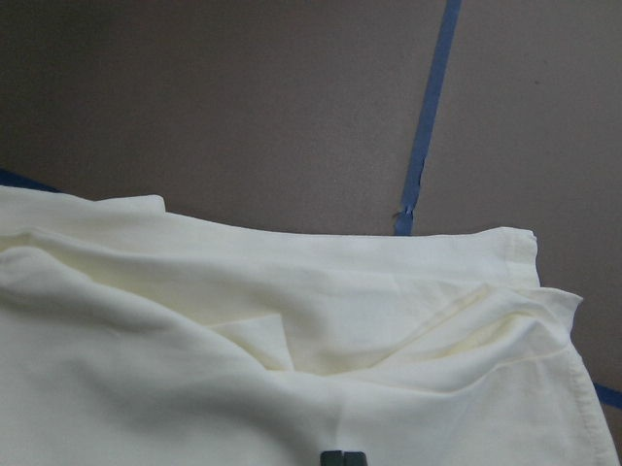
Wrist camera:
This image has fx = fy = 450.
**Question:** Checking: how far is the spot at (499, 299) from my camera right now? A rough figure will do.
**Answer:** 237mm or so.

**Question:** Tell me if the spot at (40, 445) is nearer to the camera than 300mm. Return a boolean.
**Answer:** true

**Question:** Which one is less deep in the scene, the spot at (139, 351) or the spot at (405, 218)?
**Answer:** The spot at (139, 351), I think.

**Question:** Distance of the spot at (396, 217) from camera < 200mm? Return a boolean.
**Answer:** false

